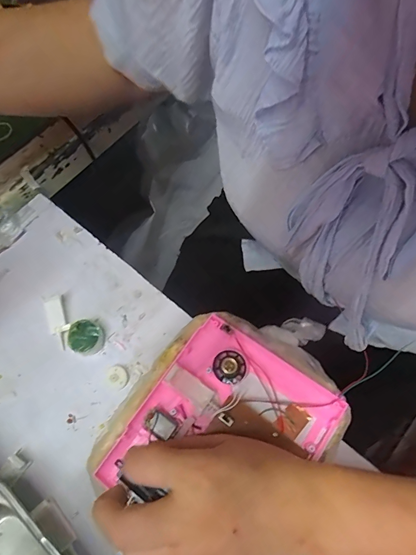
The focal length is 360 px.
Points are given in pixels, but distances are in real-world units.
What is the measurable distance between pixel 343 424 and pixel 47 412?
0.260 meters

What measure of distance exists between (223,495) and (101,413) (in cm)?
16.4

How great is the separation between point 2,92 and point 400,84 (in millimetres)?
293

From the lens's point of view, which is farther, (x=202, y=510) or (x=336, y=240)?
(x=336, y=240)

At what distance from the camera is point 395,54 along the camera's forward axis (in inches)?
7.13

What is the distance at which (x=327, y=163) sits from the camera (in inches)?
9.57

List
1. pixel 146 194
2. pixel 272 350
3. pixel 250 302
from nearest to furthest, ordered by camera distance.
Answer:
pixel 272 350 → pixel 250 302 → pixel 146 194

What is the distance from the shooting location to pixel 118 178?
91.7cm

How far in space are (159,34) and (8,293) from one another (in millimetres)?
283

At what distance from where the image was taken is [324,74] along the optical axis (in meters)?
0.211

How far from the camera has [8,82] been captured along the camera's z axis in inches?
11.66

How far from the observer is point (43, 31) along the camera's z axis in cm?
30.9

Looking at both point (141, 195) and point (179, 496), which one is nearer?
point (179, 496)

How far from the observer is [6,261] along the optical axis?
1.269 feet

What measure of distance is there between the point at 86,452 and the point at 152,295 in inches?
6.31

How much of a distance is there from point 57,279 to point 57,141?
0.180 meters

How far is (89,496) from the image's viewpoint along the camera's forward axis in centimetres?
29.2

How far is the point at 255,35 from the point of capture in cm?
23.4

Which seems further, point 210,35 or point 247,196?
point 247,196

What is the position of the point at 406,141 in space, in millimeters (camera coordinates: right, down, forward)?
(102, -69, 197)

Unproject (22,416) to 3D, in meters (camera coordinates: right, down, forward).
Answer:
(-0.176, 0.132, 0.316)

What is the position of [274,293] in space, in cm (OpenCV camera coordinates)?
(8.5, 2.3, 46.5)

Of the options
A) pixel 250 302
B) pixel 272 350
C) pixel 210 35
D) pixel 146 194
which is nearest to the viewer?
pixel 210 35
